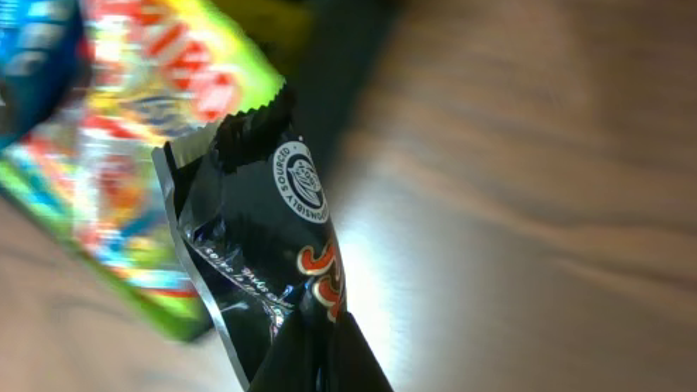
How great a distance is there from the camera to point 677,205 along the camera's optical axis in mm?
207

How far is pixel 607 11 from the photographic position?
0.666 feet

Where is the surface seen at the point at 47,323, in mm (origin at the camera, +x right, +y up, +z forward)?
(-258, -109, 376)

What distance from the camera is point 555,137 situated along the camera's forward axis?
0.717 ft

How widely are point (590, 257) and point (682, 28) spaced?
105mm

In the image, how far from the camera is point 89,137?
7.79 inches

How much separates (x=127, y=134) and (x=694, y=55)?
0.240m

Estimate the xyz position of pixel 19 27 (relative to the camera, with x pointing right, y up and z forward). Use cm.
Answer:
(-17.1, 8.7, 22.1)

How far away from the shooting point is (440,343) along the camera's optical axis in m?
0.255

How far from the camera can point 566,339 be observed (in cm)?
23.2

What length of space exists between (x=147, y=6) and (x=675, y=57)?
0.220 meters

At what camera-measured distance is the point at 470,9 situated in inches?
8.72

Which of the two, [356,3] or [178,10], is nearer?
[178,10]

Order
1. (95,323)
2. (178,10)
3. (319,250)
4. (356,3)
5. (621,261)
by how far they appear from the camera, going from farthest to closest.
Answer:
(95,323) > (356,3) > (621,261) > (178,10) > (319,250)

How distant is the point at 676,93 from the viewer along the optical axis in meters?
0.200

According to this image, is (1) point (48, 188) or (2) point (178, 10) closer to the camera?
(2) point (178, 10)

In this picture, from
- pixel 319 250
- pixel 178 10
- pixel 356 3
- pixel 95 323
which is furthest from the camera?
pixel 95 323

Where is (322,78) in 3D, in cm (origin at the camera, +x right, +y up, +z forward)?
(-1.5, 6.5, 25.2)

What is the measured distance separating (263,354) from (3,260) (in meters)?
0.411

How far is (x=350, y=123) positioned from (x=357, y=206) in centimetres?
4.7

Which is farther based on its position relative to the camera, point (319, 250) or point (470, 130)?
point (470, 130)

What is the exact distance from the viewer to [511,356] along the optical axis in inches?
9.56

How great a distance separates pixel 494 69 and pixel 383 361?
0.560 feet
